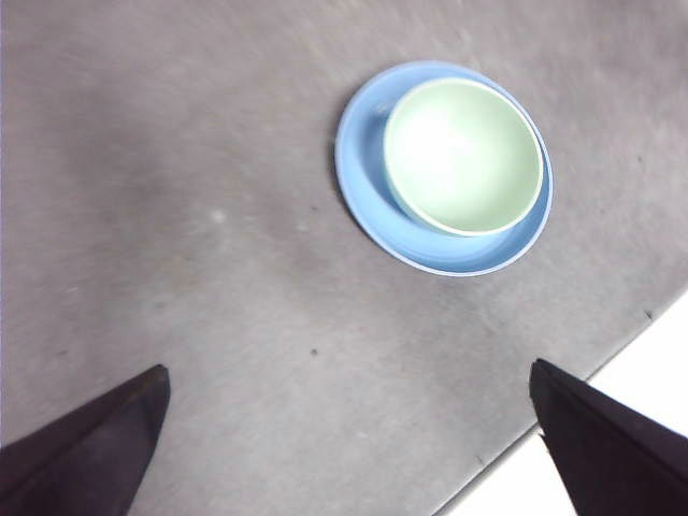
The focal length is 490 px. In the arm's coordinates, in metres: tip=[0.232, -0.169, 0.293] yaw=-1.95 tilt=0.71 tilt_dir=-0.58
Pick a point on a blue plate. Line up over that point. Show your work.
Blue plate: at (438, 253)
Going straight down, the gripper lands at: (295, 412)
Offset right in the picture ≈ 0.121 m
Offset up in the picture ≈ 0.134 m
Picture right, in the arm's axes = (cos(yaw), sin(yaw)) = (cos(-1.95), sin(-1.95)) = (-0.370, -0.929)
Picture up, in the arm's axes = (-sin(yaw), cos(yaw)) = (0.929, -0.370)
Move = offset right · picture right + offset up · picture up = 0.121 · (-0.370, -0.929) + 0.134 · (0.929, -0.370) = (0.080, -0.162) m
New position = tip + move = (0.232, -0.169) + (0.080, -0.162) = (0.312, -0.331) m
Length of the move = √(0.080² + (-0.162)²) = 0.181 m
Lined up already (within 0.02 m)? 0.181 ≥ 0.02, so no
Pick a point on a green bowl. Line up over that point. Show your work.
Green bowl: at (462, 149)
Going straight down, the gripper lands at: (295, 412)
Offset right in the picture ≈ 0.152 m
Offset up in the picture ≈ 0.242 m
Picture right, in the arm's axes = (cos(yaw), sin(yaw)) = (cos(-1.95), sin(-1.95)) = (-0.370, -0.929)
Picture up, in the arm's axes = (-sin(yaw), cos(yaw)) = (0.929, -0.370)
Move = offset right · picture right + offset up · picture up = 0.152 · (-0.370, -0.929) + 0.242 · (0.929, -0.370) = (0.169, -0.231) m
New position = tip + move = (0.232, -0.169) + (0.169, -0.231) = (0.401, -0.400) m
Length of the move = √(0.169² + (-0.231)²) = 0.286 m
Lined up already (within 0.02 m)? 0.286 ≥ 0.02, so no
